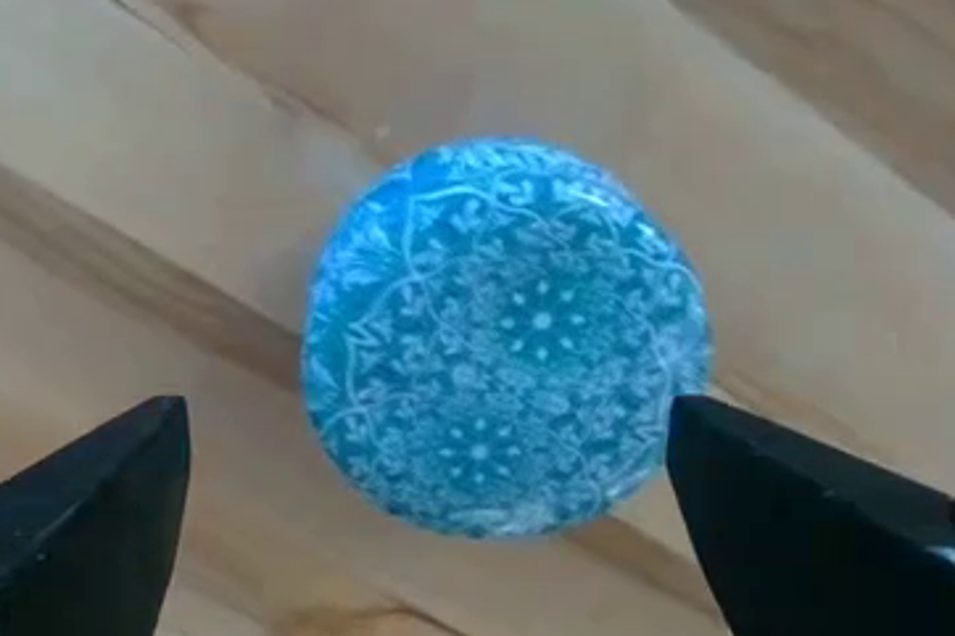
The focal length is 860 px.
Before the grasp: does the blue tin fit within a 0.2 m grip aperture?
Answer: Yes.
